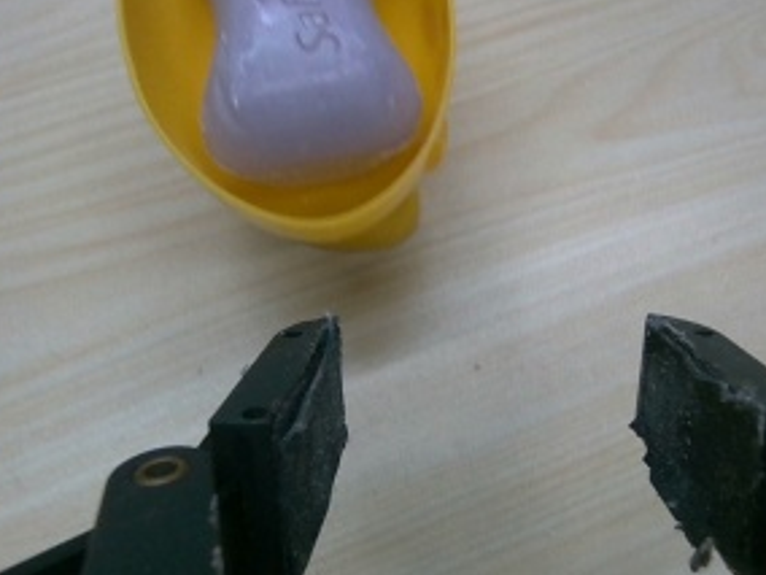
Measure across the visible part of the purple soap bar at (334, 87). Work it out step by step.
Actual span ≈ 4.4 cm
Edge pixels: (209, 87), (416, 87)
Apparent span = 416 - 209 = 207 px
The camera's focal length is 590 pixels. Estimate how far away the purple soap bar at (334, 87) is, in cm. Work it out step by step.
Distance = focal length · actual span / apparent span = 590 · 4.4 / 207 = 12.5 cm
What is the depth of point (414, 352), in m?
0.166
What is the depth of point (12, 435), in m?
0.150
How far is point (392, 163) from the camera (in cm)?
13.5
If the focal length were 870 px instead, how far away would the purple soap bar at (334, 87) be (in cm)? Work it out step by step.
Distance = focal length · actual span / apparent span = 870 · 4.4 / 207 = 18.5 cm
